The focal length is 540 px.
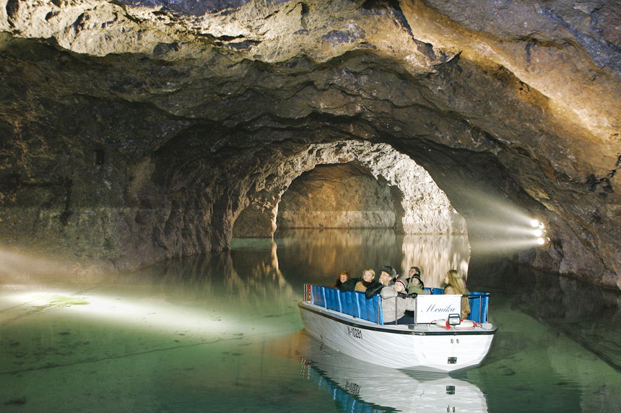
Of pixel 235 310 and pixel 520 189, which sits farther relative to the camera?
pixel 520 189

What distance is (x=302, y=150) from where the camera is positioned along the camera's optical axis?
73.7ft

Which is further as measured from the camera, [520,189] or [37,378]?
[520,189]

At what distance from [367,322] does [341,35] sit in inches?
200

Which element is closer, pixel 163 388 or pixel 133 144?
pixel 163 388

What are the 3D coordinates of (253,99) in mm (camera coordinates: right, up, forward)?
(-1456, 2718, 13716)

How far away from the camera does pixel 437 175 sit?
782 inches

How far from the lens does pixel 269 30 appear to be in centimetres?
892

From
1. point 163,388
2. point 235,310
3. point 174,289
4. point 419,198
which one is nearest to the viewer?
point 163,388

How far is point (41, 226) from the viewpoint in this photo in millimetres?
13994

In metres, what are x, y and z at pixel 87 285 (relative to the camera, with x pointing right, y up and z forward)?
(-5.30, -1.88, 12.84)

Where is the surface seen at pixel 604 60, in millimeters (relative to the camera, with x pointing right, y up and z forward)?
(4207, 2095, 7776)

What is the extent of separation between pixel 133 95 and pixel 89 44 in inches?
112

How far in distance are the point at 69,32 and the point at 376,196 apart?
3371 cm

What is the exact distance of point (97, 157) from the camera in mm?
14194

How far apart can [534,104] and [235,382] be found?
25.6 feet

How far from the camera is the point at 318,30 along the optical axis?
9.16 meters

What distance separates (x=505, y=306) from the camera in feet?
36.0

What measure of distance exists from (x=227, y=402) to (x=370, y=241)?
79.6 feet

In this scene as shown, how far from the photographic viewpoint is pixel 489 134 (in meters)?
13.1

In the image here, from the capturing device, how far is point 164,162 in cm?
1647

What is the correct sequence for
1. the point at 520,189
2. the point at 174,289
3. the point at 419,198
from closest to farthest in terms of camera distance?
the point at 174,289, the point at 520,189, the point at 419,198

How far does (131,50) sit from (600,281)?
11925 millimetres
